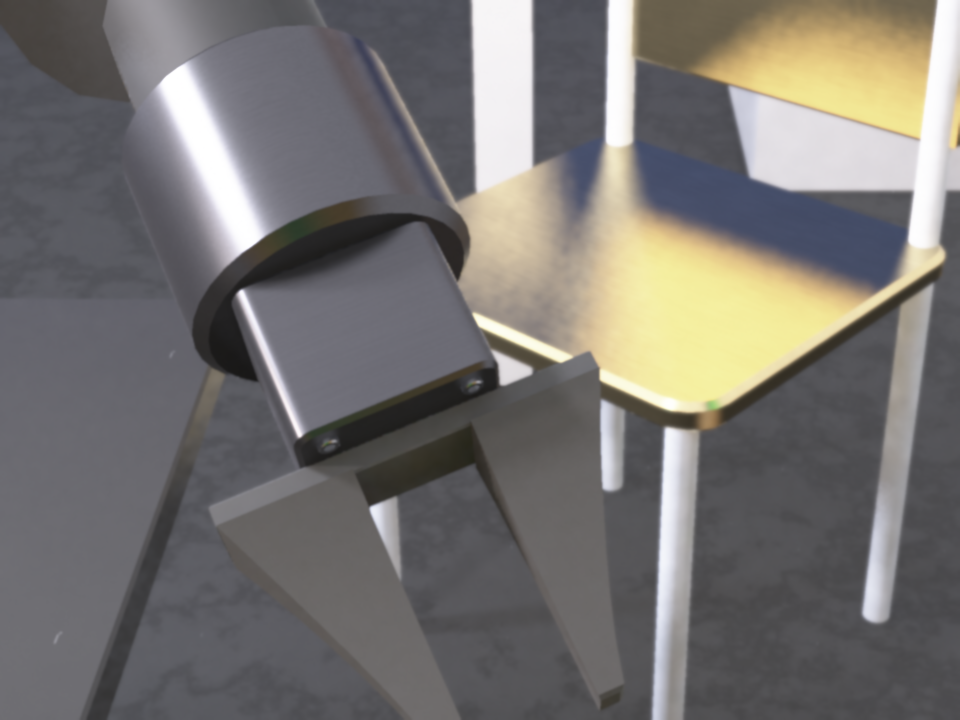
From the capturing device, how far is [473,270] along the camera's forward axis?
62.22 inches

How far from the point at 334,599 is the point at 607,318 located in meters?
1.153

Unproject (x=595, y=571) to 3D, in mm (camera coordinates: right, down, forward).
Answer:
(25, 45, 357)

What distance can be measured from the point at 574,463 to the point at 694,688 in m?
1.435

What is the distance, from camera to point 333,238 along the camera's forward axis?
1.227 ft

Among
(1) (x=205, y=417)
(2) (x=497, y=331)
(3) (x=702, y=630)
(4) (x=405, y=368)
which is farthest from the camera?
(3) (x=702, y=630)

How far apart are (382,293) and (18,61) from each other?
3.254m

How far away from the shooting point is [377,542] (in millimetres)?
359

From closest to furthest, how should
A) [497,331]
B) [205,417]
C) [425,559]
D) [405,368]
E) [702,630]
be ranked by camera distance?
[405,368]
[205,417]
[497,331]
[702,630]
[425,559]

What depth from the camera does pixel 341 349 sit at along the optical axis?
0.365 m

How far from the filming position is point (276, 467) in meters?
2.122

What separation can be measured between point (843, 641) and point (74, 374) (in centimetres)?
109.3

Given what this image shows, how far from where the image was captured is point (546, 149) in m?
2.986

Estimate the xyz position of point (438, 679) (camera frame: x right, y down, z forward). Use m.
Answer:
(-0.009, 0.067, 0.348)

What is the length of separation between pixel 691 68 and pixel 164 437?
97.7cm

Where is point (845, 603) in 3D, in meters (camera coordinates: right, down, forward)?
(0.409, 0.272, 1.865)

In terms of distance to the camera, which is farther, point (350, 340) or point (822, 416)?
point (822, 416)

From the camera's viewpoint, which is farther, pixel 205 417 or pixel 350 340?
pixel 205 417

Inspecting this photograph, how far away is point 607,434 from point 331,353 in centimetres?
167.3

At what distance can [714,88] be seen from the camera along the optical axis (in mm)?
3228

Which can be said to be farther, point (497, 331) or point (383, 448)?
point (497, 331)

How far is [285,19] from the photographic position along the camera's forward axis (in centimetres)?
41.1

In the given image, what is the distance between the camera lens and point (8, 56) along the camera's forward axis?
11.347 feet
